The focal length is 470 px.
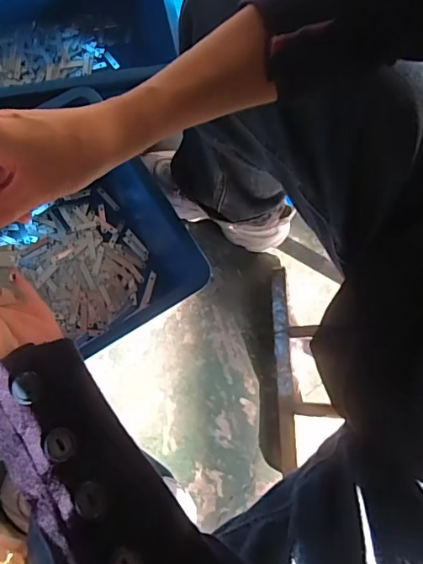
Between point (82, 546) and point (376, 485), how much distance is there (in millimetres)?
235

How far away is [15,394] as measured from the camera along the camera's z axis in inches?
8.59

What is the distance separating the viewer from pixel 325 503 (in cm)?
36.0

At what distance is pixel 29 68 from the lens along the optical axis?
0.745 metres

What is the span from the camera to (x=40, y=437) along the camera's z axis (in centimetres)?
21.7

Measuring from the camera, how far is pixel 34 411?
0.720 feet

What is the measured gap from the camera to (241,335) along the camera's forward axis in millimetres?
767

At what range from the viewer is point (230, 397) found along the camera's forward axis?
75.1cm

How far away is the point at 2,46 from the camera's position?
28.99 inches

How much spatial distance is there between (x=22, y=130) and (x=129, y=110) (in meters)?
0.062

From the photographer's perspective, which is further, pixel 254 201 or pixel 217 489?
pixel 217 489

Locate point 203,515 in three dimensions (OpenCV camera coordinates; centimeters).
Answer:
(-2.1, 32.4, 71.5)

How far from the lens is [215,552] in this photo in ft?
0.814

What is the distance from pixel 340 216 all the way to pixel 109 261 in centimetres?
40.5

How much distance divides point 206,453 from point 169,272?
0.269 m

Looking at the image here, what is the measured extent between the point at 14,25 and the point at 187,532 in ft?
2.781

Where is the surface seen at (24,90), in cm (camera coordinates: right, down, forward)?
(-23.6, -24.2, 53.4)

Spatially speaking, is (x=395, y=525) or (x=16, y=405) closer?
(x=16, y=405)

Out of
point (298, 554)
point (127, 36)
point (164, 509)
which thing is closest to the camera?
point (164, 509)

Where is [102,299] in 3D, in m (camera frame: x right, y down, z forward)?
(-0.172, 0.025, 0.711)

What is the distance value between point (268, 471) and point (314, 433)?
0.316 feet

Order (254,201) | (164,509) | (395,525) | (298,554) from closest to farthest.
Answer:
(164,509)
(298,554)
(395,525)
(254,201)

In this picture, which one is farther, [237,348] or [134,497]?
[237,348]
